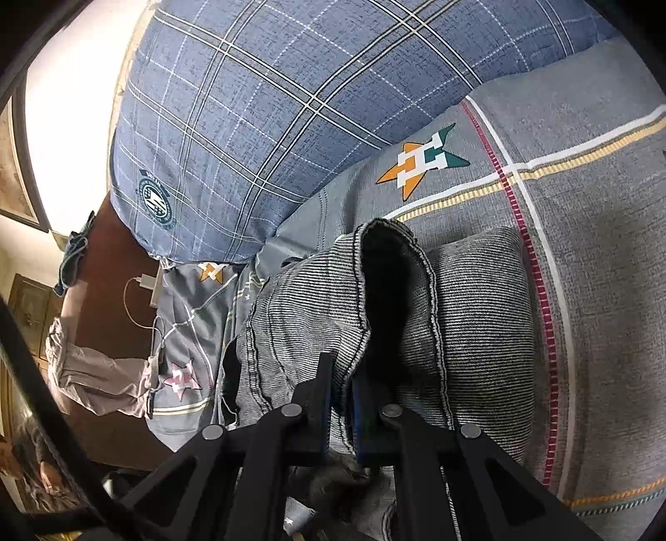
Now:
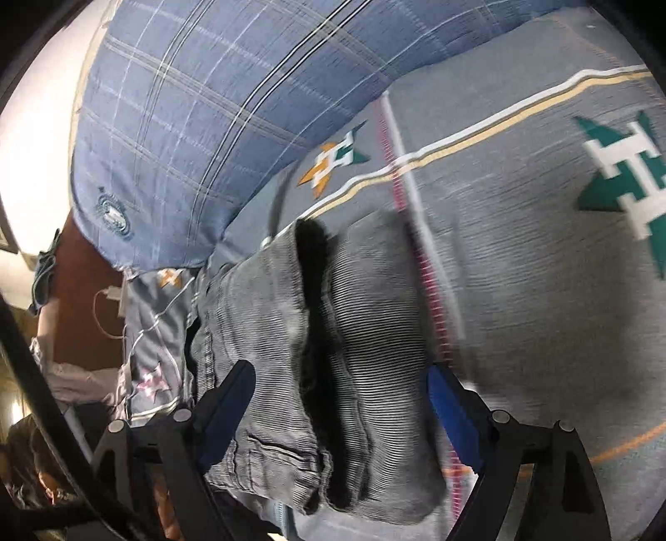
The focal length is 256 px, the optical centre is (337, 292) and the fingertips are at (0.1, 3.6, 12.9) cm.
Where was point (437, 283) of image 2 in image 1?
[552, 311]
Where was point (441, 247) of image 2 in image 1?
[563, 273]
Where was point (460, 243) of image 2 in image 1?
[582, 268]
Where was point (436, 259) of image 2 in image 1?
[557, 285]
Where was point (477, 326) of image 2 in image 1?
[595, 355]
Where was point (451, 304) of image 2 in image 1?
[566, 334]
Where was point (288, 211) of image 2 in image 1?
[366, 209]
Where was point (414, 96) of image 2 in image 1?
[509, 103]
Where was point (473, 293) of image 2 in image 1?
[592, 322]
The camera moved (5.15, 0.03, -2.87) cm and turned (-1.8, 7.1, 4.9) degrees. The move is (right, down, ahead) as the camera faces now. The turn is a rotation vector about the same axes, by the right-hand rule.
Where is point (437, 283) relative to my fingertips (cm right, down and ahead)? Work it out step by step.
In image 1: (552, 311)
Lens distortion: too large to triangulate
Estimated depth ≈ 14.2 cm
Right of the camera ≈ 5.8 cm
Down from the camera ≈ -0.5 cm
From the fingertips = (right, down, depth) − fingertips = (5.8, -0.5, 14.2) − (0.1, 3.6, 12.9) = (5.7, -4.1, 1.3) cm
Is that point where the fingertips would close? no
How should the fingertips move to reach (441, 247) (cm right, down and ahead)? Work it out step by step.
In image 1: (563, 273)
Lens distortion: too large to triangulate
Estimated depth ≈ 14.6 cm
Right of the camera ≈ 6.3 cm
Down from the camera ≈ -2.7 cm
From the fingertips = (right, down, depth) − fingertips = (6.3, -2.7, 14.6) − (0.1, 3.6, 12.9) = (6.2, -6.3, 1.7) cm
Is that point where the fingertips would close? no
